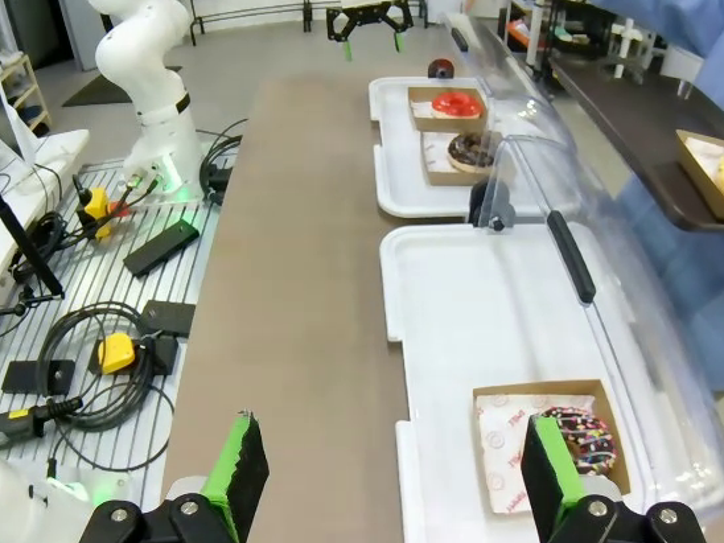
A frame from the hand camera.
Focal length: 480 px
**i need the depth for the surface at (198, 444)**
46 centimetres

**Looking at this photo, would you say the surface at (101, 418) is nearer to the camera than the surface at (346, 541)?**
No

**By what amount is the surface at (648, 46) deeper than the surface at (194, 448)?**
231 centimetres

**What depth does the camera see the surface at (3, 482) at?**
33 centimetres

**Estimate the camera's range to the surface at (389, 278).**
57 centimetres

**The surface at (198, 444) and the surface at (648, 46): distance?**
369 centimetres

**Straight-line distance, the surface at (346, 541) to the surface at (389, 278)?**
31 centimetres

